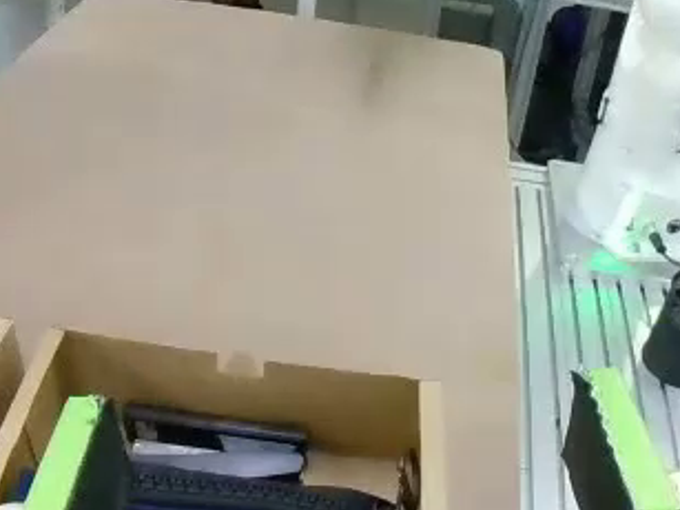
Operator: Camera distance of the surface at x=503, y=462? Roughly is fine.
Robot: Approx. 55 centimeters.
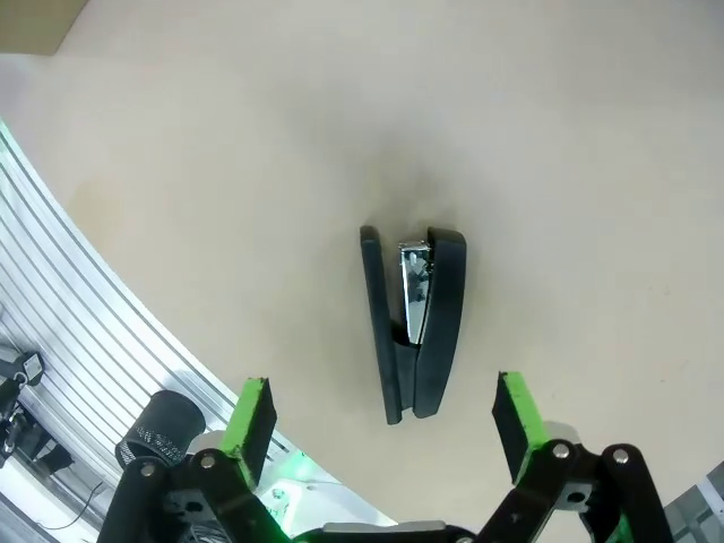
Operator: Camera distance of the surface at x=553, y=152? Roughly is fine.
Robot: Approx. 21 centimeters.
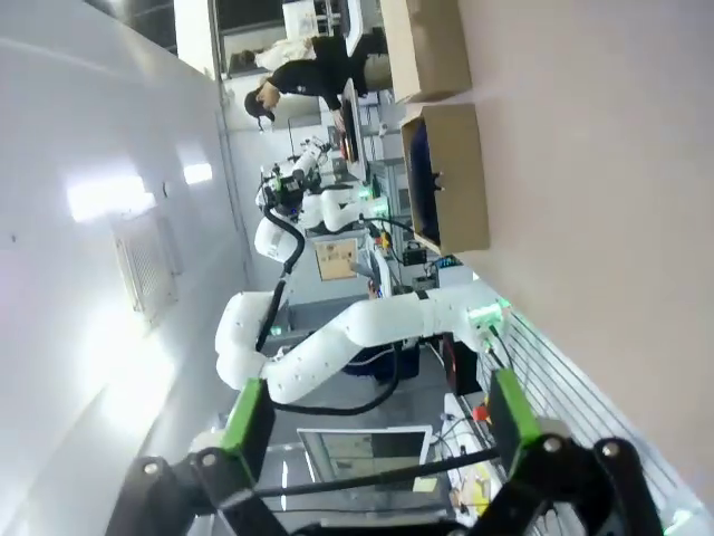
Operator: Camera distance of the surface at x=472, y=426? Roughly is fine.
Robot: Approx. 100 centimeters.
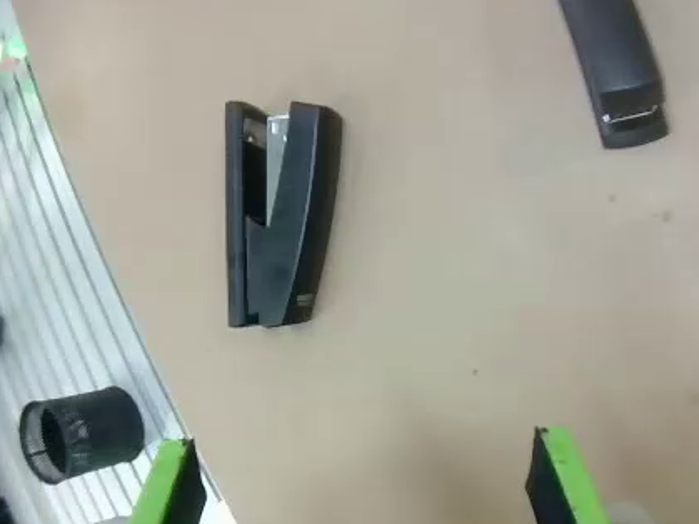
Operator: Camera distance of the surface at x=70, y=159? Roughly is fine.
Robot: Approx. 41 centimeters.
